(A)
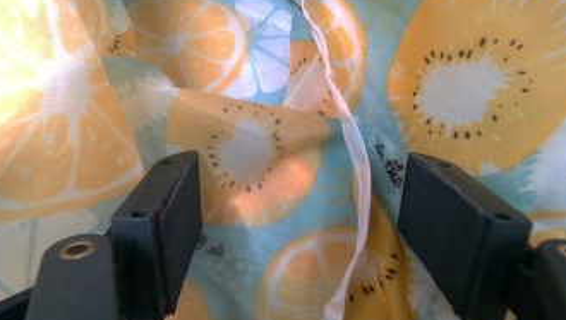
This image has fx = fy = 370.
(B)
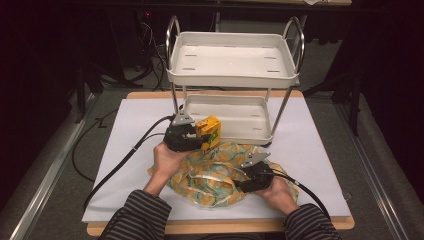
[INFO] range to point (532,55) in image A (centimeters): 10.5
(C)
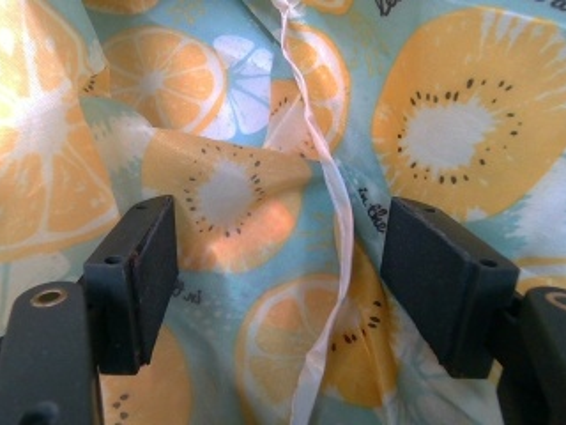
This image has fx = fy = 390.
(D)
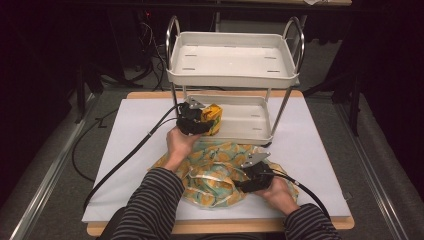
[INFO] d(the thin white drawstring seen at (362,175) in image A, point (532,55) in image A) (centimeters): 5.7
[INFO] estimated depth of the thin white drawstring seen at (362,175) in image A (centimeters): 10.4
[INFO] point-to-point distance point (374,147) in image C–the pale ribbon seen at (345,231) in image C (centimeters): 2.5
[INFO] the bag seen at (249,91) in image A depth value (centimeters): 12.9
